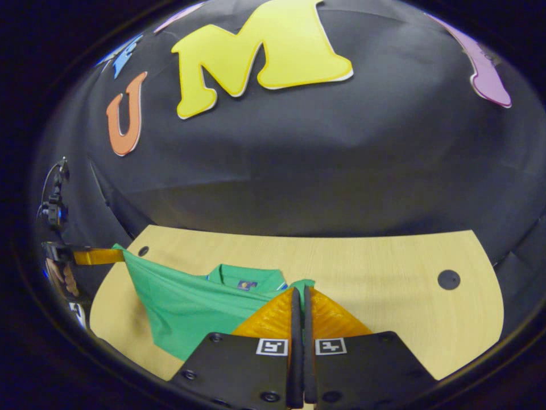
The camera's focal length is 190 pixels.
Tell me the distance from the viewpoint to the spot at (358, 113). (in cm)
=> roughly 22 cm
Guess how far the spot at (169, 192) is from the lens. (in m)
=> roughly 0.46 m
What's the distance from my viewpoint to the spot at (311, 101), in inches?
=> roughly 9 in
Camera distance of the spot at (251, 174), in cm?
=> roughly 34 cm
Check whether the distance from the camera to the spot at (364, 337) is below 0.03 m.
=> nope
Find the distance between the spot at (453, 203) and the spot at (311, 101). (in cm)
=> roughly 36 cm
